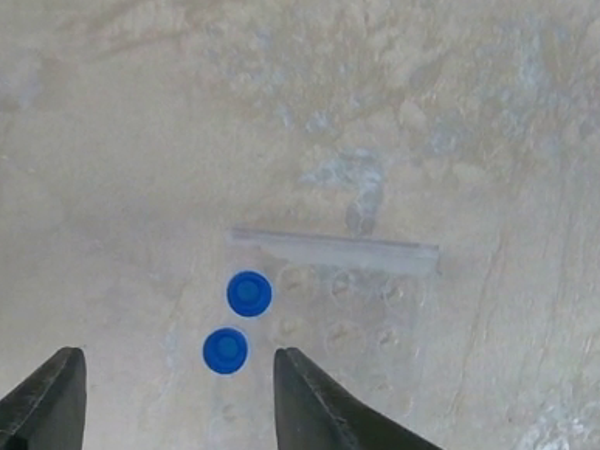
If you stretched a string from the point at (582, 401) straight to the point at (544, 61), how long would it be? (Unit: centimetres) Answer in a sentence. A string stretched from the point at (582, 401) to the point at (544, 61) would measure 13.4 centimetres.
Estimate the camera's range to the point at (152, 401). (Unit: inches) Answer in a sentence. The depth of the point at (152, 401) is 10.6 inches.
